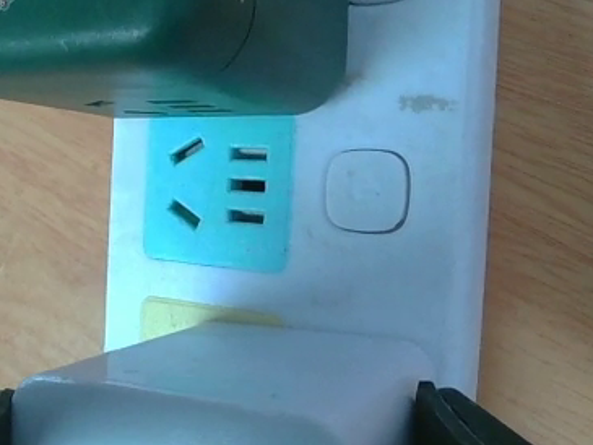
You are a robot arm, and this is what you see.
Of pixel (197, 106) and pixel (62, 18), the one sitting further away is pixel (197, 106).
Of pixel (46, 312) and pixel (125, 176), the one sitting further away is pixel (46, 312).
Of pixel (502, 86) and pixel (60, 176), the one sitting further away is pixel (60, 176).
The image puts pixel (88, 348) at a depth of 18.1 centimeters.
Measured in 3D, the distance from pixel (62, 18) to pixel (60, 176) is 12.1 centimeters.
